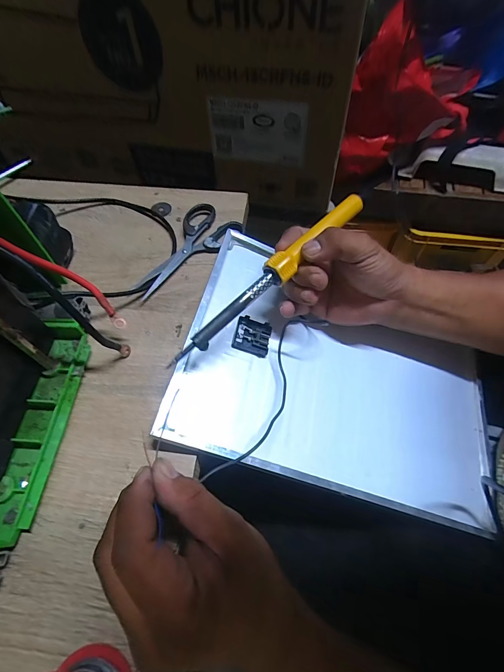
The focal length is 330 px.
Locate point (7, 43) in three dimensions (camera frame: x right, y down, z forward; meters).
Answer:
(-0.355, -0.425, 0.484)

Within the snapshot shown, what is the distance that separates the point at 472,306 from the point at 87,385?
1.263 ft

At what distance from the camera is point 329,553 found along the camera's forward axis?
32.2 centimetres

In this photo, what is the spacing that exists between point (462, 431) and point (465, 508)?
0.082 meters

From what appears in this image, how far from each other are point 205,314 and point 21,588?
24.5cm

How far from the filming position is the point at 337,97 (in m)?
0.458

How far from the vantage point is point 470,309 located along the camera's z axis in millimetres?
343

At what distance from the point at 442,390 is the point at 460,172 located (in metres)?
0.794

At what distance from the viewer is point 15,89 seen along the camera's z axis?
0.535m

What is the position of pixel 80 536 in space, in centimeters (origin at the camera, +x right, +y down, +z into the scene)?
(-12.6, 14.7, 24.6)

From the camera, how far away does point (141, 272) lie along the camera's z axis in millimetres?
372

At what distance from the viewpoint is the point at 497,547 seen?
1.036 feet

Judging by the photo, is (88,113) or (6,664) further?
(88,113)

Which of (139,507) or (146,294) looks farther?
(146,294)

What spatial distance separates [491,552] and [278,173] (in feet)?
1.865

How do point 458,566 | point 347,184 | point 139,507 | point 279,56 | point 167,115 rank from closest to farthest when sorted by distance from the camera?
point 139,507
point 458,566
point 279,56
point 167,115
point 347,184

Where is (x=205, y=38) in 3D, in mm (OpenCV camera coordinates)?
(-60, -386, 433)

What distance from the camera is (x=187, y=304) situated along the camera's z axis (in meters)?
0.349

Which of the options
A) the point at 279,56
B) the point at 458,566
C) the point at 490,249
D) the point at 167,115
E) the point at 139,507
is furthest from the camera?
the point at 490,249

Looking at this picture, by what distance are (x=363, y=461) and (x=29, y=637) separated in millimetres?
283

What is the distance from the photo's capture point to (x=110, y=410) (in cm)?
29.2

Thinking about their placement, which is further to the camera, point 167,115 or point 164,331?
point 167,115

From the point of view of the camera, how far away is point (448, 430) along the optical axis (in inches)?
14.69
